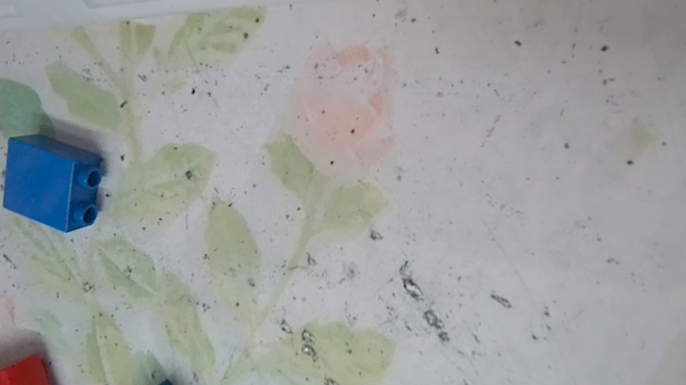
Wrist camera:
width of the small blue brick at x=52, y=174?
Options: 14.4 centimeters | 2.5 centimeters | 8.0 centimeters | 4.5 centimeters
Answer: 4.5 centimeters
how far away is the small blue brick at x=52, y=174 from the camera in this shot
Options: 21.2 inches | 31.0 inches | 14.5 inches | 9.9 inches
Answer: 9.9 inches
